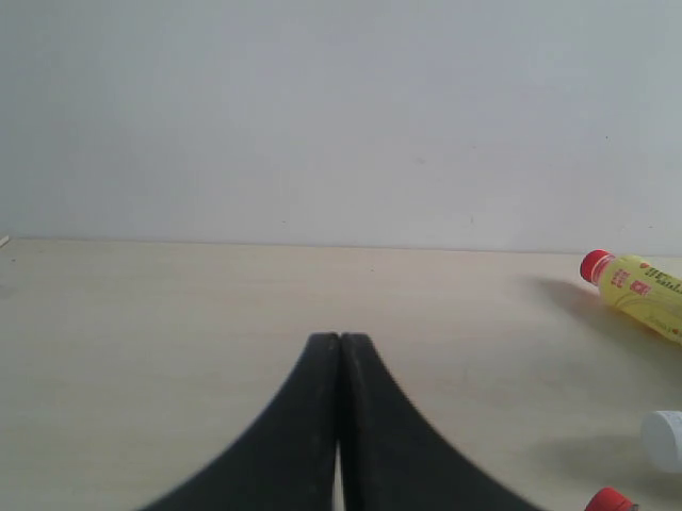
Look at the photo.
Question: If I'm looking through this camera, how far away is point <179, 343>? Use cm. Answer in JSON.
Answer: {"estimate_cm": 49.5}

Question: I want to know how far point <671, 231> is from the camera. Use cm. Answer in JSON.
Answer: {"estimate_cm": 73.6}

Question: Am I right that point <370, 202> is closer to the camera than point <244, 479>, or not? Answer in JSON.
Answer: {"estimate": false}

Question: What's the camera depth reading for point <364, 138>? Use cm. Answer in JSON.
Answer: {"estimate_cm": 65.0}

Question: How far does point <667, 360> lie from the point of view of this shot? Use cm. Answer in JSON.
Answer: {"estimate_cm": 51.1}

